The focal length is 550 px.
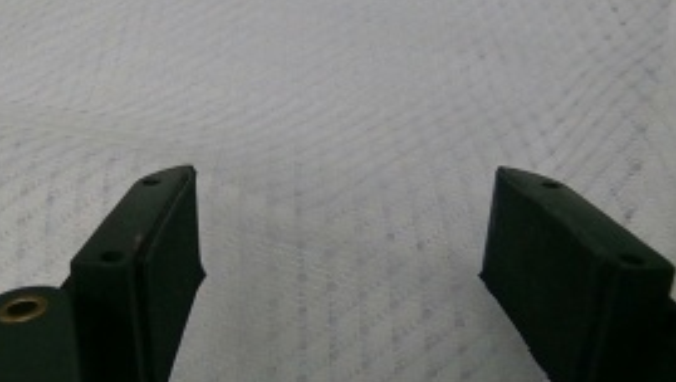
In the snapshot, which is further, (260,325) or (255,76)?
(255,76)

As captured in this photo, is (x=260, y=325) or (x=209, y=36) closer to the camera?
(x=260, y=325)

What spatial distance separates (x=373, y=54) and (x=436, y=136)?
3.8cm

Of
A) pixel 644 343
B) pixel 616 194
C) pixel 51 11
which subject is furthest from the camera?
pixel 51 11

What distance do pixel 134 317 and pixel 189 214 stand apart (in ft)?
0.091

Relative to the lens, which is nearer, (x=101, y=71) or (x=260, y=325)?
(x=260, y=325)

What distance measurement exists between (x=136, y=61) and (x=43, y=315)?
0.427 feet

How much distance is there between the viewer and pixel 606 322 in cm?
7.2

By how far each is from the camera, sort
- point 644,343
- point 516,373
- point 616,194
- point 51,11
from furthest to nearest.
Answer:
point 51,11
point 616,194
point 516,373
point 644,343

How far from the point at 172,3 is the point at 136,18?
0.014 m

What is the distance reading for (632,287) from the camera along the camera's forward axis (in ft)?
0.230

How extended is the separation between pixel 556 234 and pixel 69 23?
178 millimetres

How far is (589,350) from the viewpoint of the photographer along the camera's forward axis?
0.245 feet

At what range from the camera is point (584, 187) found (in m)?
0.133

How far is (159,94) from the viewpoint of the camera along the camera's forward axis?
0.166 metres

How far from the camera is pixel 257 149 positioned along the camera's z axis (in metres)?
0.152

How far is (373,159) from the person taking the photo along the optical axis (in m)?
0.149

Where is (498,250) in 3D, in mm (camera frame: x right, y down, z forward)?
(29, 11, 101)

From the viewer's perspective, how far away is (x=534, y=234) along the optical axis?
87mm

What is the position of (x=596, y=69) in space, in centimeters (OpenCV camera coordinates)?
(7.6, -3.6, 16.8)

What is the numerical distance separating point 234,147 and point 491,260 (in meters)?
0.079

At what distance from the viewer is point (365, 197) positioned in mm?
141

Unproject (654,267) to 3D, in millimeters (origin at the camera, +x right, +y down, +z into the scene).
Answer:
(39, 9, 70)
